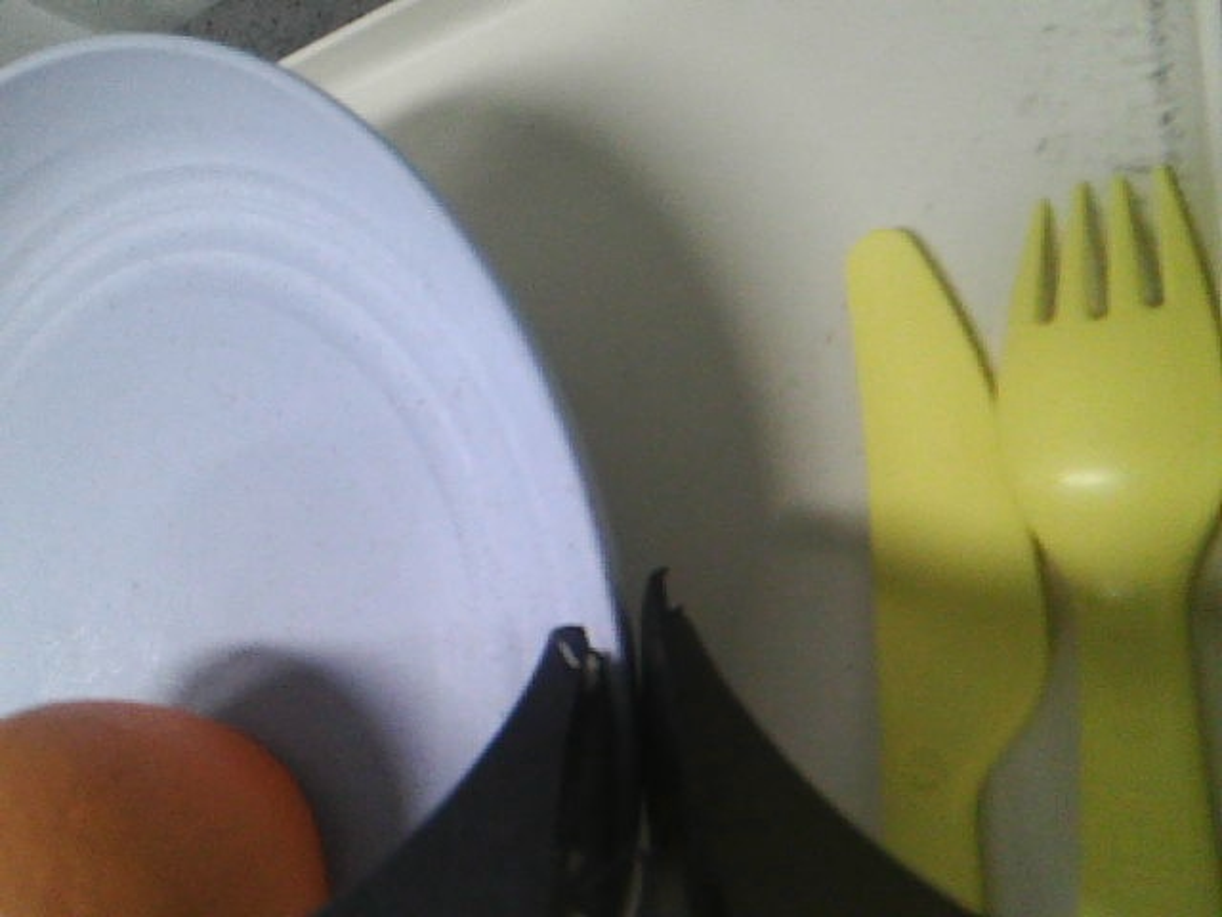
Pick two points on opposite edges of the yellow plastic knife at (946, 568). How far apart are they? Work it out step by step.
Actual span: about 2.1 cm
Edge pixels: (873, 573), (1037, 563)
Apparent span = sqrt((1037 - 873)^2 + (573 - 563)^2) = 164 px
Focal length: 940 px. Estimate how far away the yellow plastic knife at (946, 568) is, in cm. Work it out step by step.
Distance = focal length * actual span / apparent span = 940 * 2.1 / 164 = 12.0 cm
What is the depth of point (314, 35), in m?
0.261
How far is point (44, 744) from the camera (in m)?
0.137
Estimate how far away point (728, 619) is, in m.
0.148
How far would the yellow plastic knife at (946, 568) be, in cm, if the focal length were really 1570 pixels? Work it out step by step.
Distance = focal length * actual span / apparent span = 1570 * 2.1 / 164 = 20.1 cm
